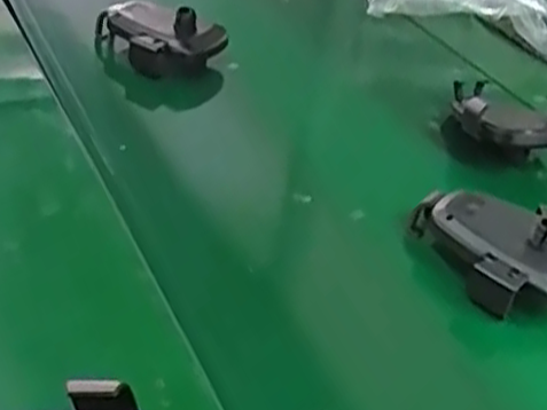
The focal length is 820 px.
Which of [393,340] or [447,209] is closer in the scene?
[447,209]

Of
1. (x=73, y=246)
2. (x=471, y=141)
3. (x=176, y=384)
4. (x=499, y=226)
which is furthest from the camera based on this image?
(x=471, y=141)

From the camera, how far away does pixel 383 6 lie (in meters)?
0.87

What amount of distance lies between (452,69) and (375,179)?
18.9 centimetres

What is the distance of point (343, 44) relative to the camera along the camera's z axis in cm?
102.3

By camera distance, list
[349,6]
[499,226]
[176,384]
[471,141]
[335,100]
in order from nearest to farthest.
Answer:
[176,384], [499,226], [471,141], [349,6], [335,100]

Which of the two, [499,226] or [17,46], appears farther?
[17,46]

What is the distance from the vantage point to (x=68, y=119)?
2.033 feet

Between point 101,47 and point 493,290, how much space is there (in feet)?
1.41

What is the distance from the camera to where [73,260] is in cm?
58.8

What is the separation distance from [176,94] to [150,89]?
1.00 inches

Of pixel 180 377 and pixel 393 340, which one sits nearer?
pixel 180 377

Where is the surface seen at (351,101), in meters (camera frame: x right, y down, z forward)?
(0.099, -0.132, 1.047)

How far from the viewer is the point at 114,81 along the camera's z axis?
741mm

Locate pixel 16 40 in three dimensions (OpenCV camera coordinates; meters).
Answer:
(-0.220, -0.141, 0.694)

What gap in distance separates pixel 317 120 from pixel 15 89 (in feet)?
1.79

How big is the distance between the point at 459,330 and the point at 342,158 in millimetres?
606

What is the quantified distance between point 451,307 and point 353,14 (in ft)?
1.76

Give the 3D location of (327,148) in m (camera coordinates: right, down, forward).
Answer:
(0.073, -0.077, 1.120)

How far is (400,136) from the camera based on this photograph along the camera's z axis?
3.442ft

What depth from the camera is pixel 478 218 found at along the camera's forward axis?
0.52 meters

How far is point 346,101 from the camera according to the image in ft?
3.48

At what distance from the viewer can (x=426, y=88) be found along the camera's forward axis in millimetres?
1022
